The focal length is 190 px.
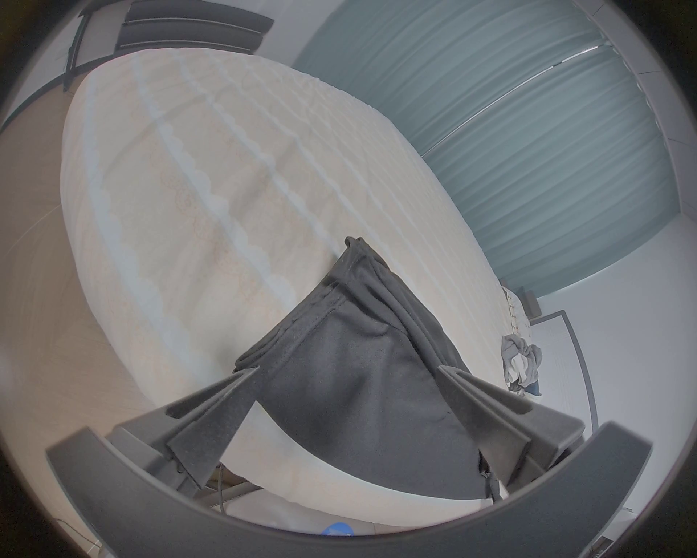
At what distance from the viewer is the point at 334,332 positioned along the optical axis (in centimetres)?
14.5

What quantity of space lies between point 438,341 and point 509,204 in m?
1.674

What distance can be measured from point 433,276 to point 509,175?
154.1cm

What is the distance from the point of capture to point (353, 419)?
0.402 feet

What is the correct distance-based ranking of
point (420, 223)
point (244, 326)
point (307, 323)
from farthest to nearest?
point (420, 223)
point (307, 323)
point (244, 326)

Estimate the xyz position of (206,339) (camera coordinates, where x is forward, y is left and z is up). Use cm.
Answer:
(9.4, 8.5, -3.6)

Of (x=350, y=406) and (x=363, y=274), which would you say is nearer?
(x=350, y=406)

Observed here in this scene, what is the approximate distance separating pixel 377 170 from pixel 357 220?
0.687ft

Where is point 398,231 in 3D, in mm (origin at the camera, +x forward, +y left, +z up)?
(312, -86, 81)

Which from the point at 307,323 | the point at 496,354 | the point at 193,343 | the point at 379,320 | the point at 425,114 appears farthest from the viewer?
the point at 425,114

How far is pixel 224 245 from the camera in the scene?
0.120m

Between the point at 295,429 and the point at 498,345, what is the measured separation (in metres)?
0.734

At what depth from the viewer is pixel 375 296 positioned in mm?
179

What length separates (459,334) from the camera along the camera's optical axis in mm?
326

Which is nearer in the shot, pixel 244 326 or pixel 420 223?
pixel 244 326

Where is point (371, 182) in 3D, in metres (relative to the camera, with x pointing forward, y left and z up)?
(0.324, -0.043, 0.179)

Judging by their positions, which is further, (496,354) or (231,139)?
(496,354)

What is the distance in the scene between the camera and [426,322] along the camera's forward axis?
222mm

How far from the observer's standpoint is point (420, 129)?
119.8 centimetres

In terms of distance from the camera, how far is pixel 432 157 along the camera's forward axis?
4.199ft

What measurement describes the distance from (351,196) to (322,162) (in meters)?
0.066

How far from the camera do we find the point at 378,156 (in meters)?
0.430

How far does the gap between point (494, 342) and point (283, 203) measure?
2.308 ft
